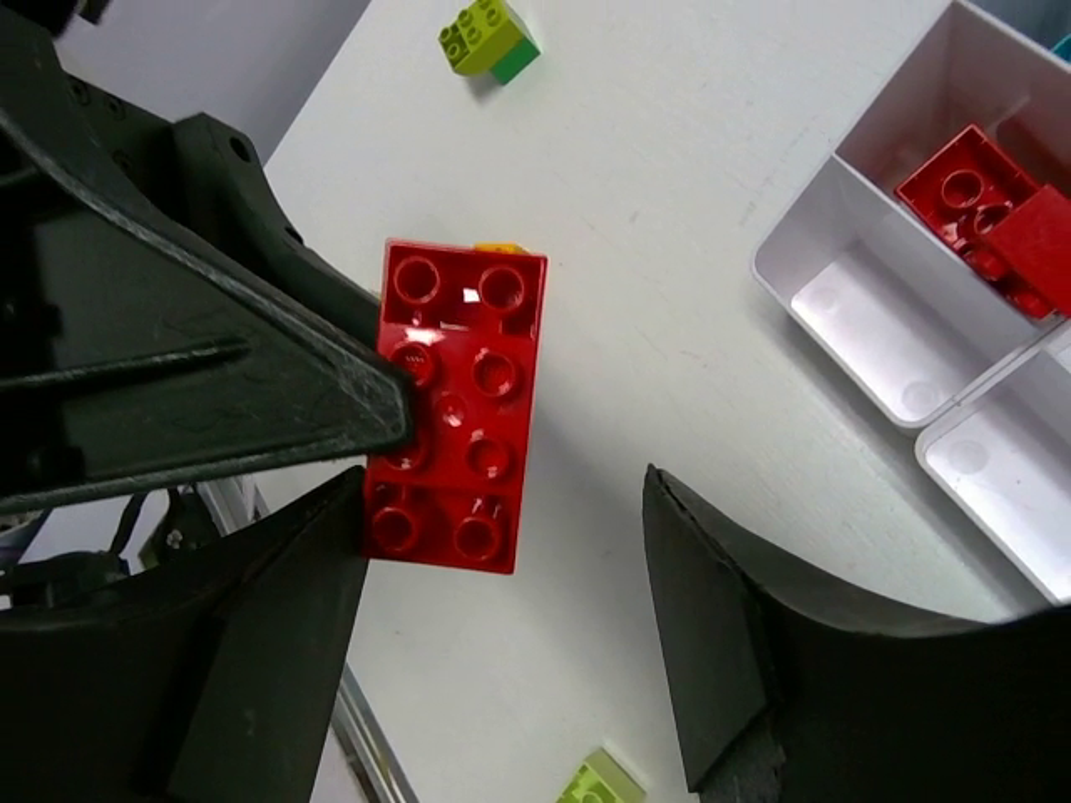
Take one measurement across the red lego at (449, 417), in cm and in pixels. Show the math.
Real size ≈ 6.1 cm
Edges: (434, 564), (467, 249)
Size in pixels = √((467 - 434)² + (564 - 249)²) = 317 px
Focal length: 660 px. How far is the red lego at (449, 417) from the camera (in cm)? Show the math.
Distance = focal length · real size / size in pixels = 660 · 6.1 / 317 = 12.7 cm
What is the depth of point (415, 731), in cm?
41.5
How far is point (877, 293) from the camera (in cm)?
30.4
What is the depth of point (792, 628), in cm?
6.6
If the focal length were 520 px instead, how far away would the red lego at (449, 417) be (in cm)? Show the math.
Distance = focal length · real size / size in pixels = 520 · 6.1 / 317 = 10.0 cm
